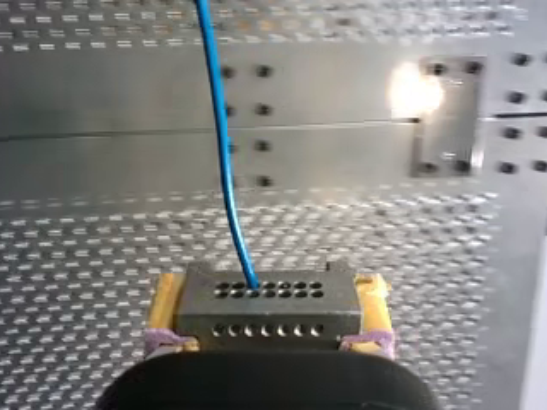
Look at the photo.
Guess how far the point at x=541, y=40 is from the lens. 0.429 meters
In this picture, how far from the camera is the point at x=89, y=70? 0.409 meters
What's the depth to the point at x=366, y=190? 0.449 meters
Length of the straight line joining the point at x=16, y=216 and the point at x=450, y=74? 0.379 meters
Where along the depth axis is the point at x=74, y=178, counting from the camera? 0.428 meters
Find the distance between the point at x=481, y=298 and the camera. 0.483 meters
0.73 meters — is the point at x=16, y=216 closer than that to the camera? True or false? true
